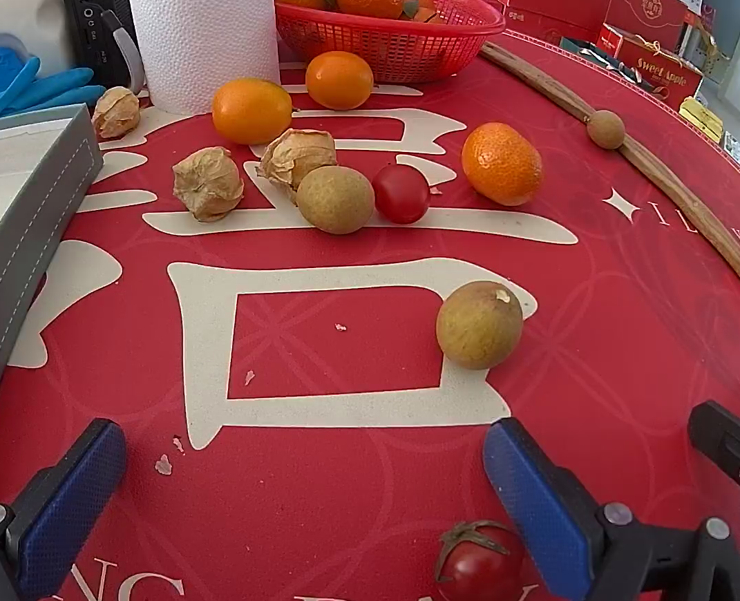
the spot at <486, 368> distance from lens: 12.2 cm
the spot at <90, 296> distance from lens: 12.7 cm
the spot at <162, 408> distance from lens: 10.9 cm
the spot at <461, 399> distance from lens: 12.4 cm
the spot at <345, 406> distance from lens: 11.8 cm
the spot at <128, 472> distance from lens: 9.6 cm
